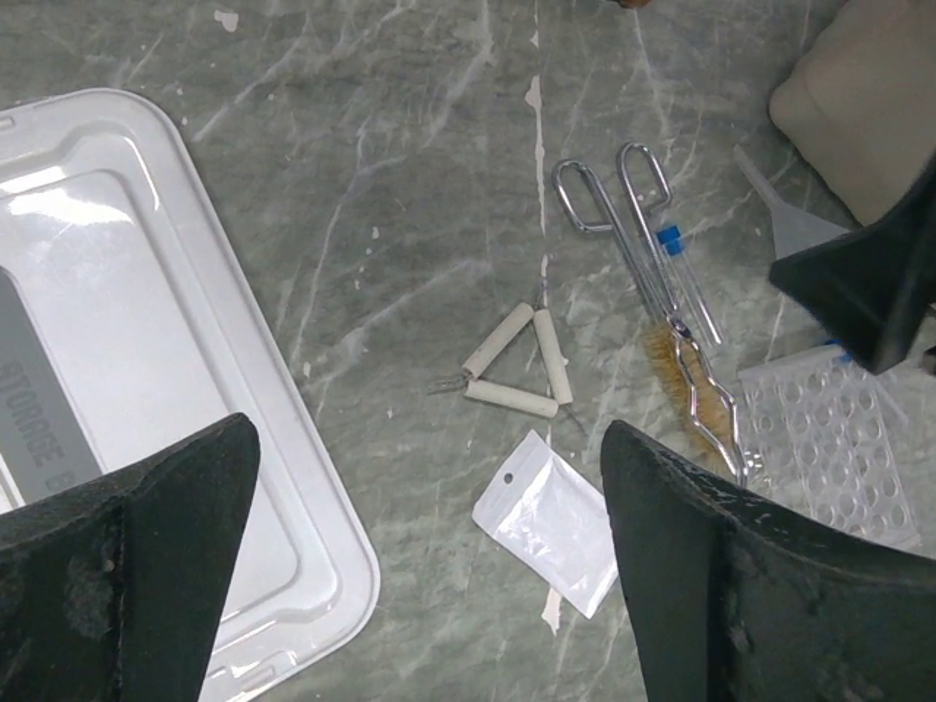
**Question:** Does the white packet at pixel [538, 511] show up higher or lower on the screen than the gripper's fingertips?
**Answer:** lower

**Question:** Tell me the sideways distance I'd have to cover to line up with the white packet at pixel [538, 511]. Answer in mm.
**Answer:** right: 53

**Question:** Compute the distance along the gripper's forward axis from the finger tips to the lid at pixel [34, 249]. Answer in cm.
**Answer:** 13.1

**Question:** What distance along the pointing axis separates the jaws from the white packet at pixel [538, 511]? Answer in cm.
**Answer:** 7.3

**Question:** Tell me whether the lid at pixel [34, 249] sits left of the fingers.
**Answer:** yep

